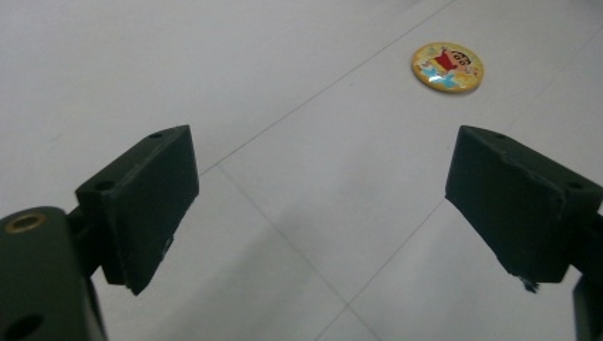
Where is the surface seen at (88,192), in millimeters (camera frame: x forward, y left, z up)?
(61, 42, -4)

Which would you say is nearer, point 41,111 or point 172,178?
point 172,178

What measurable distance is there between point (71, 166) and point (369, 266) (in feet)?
0.512

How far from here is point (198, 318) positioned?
12.4 centimetres

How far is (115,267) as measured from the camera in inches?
2.62

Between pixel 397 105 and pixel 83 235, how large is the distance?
0.547ft

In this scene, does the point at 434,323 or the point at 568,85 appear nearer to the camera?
the point at 434,323

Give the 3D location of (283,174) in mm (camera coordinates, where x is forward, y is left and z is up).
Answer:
(159, 9, -2)

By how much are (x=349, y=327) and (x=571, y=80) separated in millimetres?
210

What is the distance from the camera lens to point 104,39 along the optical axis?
0.208 m

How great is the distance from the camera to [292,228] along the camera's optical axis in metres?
0.145

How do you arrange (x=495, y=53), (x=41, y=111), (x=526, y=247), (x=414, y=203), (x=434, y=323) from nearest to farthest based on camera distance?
1. (x=526, y=247)
2. (x=434, y=323)
3. (x=414, y=203)
4. (x=41, y=111)
5. (x=495, y=53)

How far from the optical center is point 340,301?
129mm

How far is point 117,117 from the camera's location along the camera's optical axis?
0.175m

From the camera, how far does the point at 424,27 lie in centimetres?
22.1

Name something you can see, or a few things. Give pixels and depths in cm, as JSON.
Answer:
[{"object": "badge", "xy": [447, 67], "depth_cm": 19.2}]

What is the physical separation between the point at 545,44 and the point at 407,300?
20.9 centimetres

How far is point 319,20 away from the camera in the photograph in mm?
222
